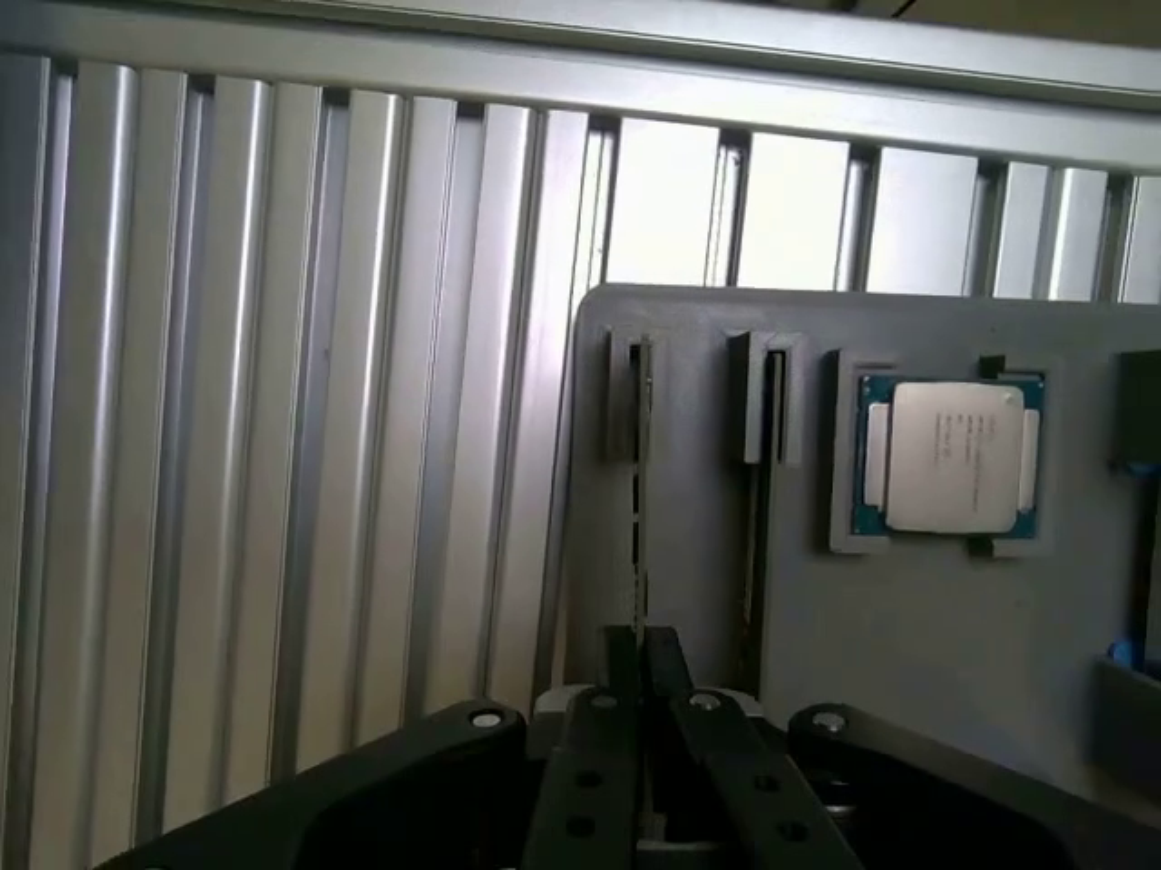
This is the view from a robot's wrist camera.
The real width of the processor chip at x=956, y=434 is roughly 37 mm.
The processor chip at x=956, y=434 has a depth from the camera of 196 mm.
